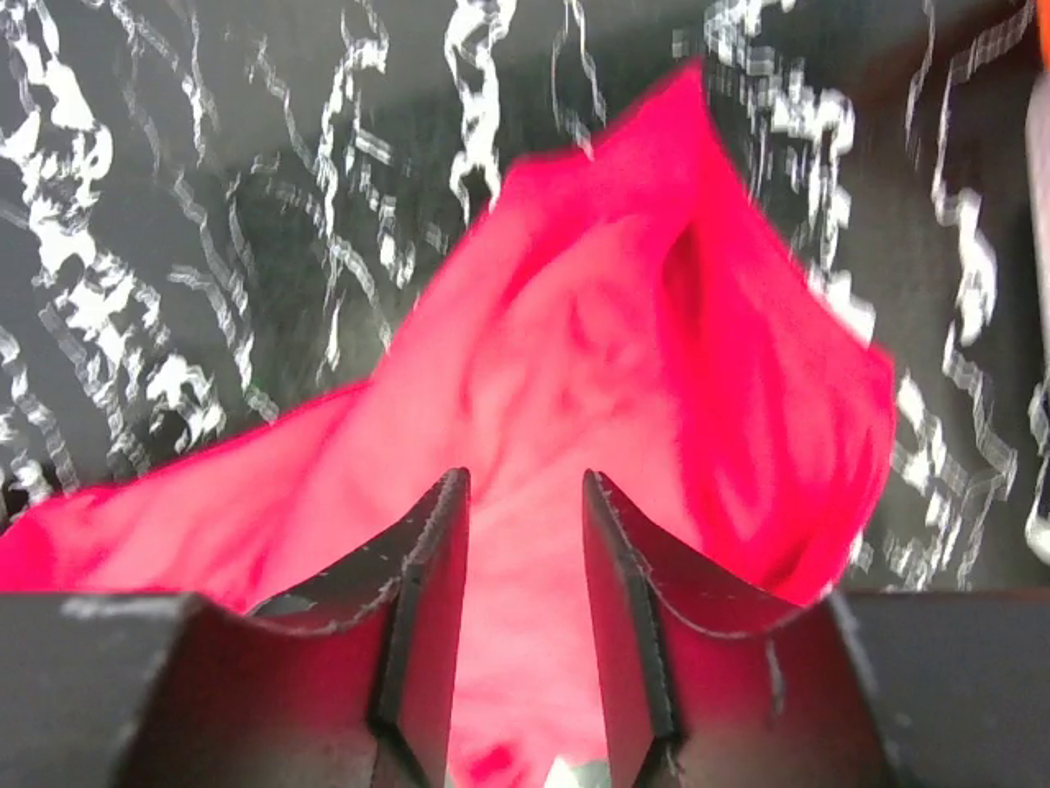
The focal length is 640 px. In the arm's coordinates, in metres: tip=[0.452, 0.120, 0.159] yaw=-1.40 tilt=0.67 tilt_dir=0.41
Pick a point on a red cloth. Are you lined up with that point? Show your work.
Red cloth: pixel (620, 324)
Spot straight below the gripper: (584, 379)
Offset right in the image ≈ 0.015 m
Offset up in the image ≈ 0.024 m
Image right, in the arm's axes = (cos(yaw), sin(yaw)) = (cos(-1.40), sin(-1.40)) = (0.170, -0.985)
Image up, in the arm's axes = (-sin(yaw), cos(yaw)) = (0.985, 0.170)
Move = offset right × image right + offset up × image up = 0.015 × (0.170, -0.985) + 0.024 × (0.985, 0.170) = (0.026, -0.011) m
Target = tip + move = (0.452, 0.120) + (0.026, -0.011) = (0.478, 0.109) m
Length of the move = √(0.026² + (-0.011)²) = 0.028 m
Lined up (within 0.02 m)? 0.028 ≥ 0.02, so no
